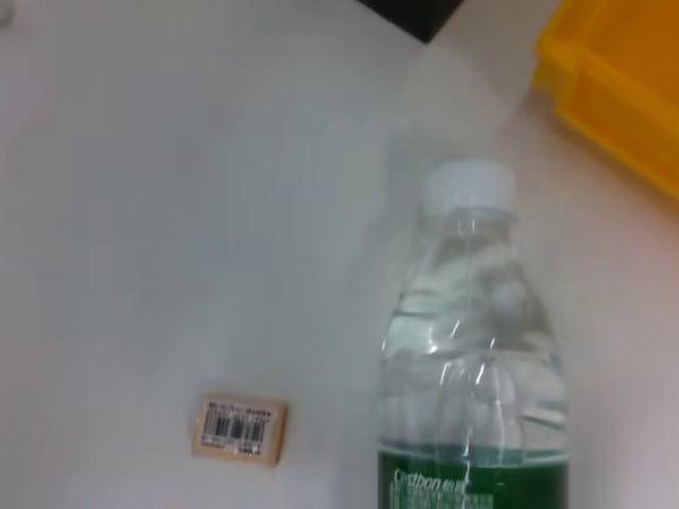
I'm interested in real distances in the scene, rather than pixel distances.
[request] How far does the point at [294, 158] sit from the point at [42, 204]?
[reply] 11cm
[request] If you measured from the camera, would the point at [578, 29] or the point at [76, 333] be closer?
[reply] The point at [578, 29]
[request] The point at [492, 426] closer than 8cm to the lens? Answer yes or no.
[reply] No
